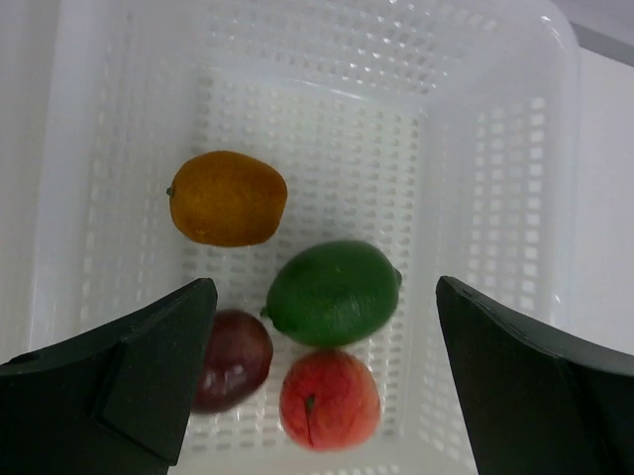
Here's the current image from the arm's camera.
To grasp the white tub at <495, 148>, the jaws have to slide right.
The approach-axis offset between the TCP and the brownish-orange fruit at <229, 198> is 7 cm.
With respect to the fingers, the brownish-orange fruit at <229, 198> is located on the left.
